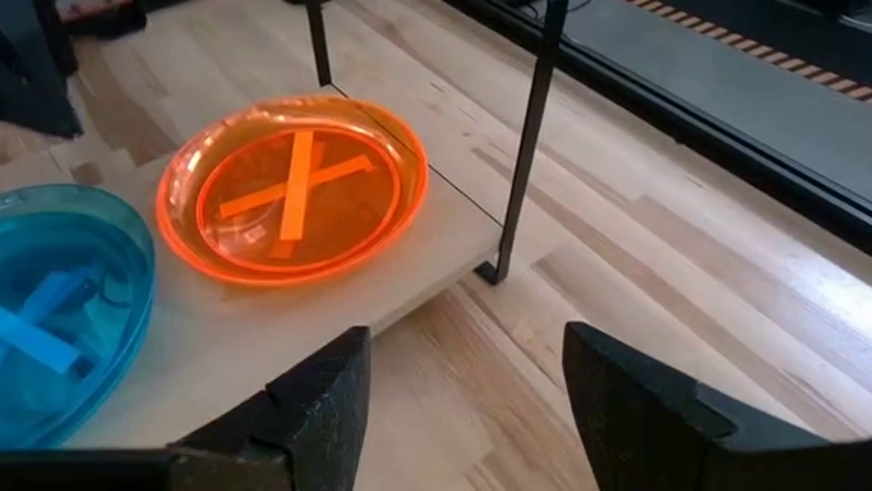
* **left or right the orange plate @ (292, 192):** Left.
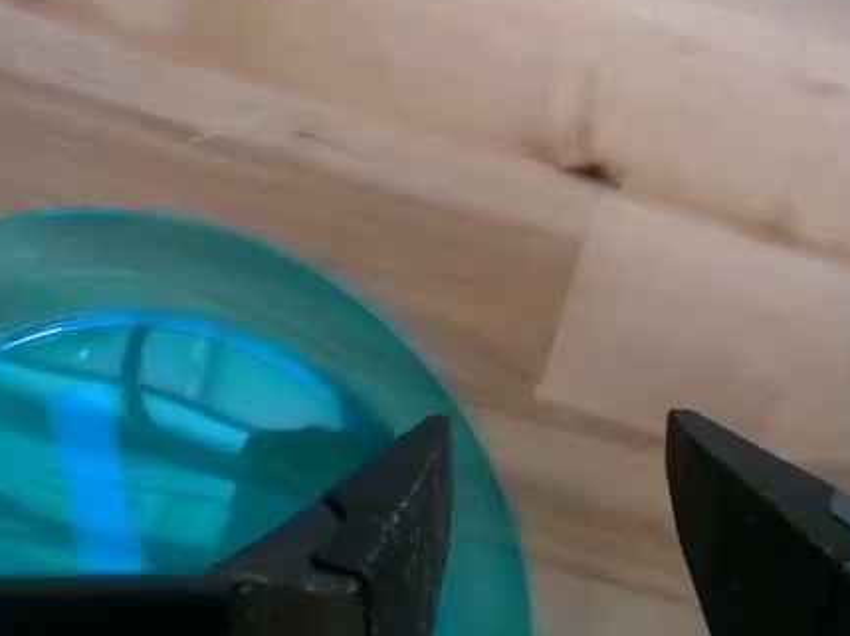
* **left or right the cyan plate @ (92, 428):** Left.
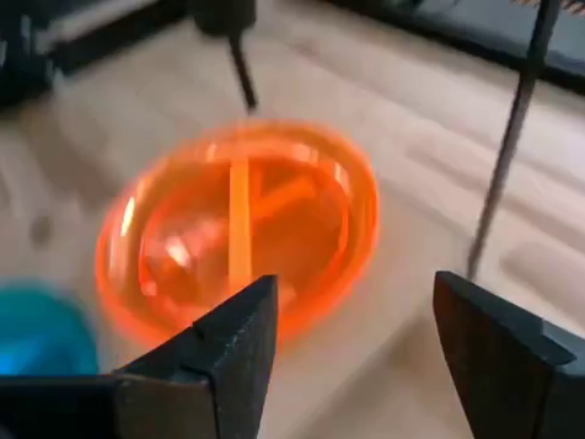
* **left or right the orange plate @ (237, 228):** Left.
